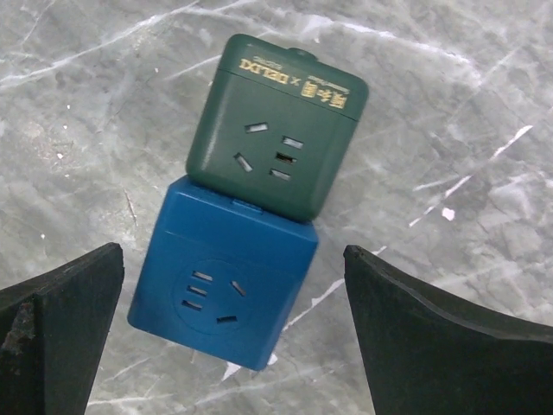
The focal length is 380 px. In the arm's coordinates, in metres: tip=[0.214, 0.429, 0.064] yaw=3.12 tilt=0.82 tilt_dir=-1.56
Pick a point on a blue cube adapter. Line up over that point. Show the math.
Blue cube adapter: at (230, 252)
Going straight down, the gripper lands at: (231, 252)
Offset right in the picture ~ 0.001 m
Offset up in the picture ~ 0.002 m
Picture right, in the arm's axes = (cos(yaw), sin(yaw)) = (cos(3.12), sin(3.12)) = (-1.000, 0.022)
Picture up, in the arm's axes = (-sin(yaw), cos(yaw)) = (-0.022, -1.000)
Move = offset right * picture right + offset up * picture up = 0.001 * (-1.000, 0.022) + 0.002 * (-0.022, -1.000) = (-0.001, -0.002) m
Target = tip + move = (0.214, 0.429) + (-0.001, -0.002) = (0.213, 0.427) m
Length of the move = sqrt((-0.001)**2 + (-0.002)**2) = 0.002 m
Lined up before moving (within 0.02 m)? 0.002 < 0.02, so yes
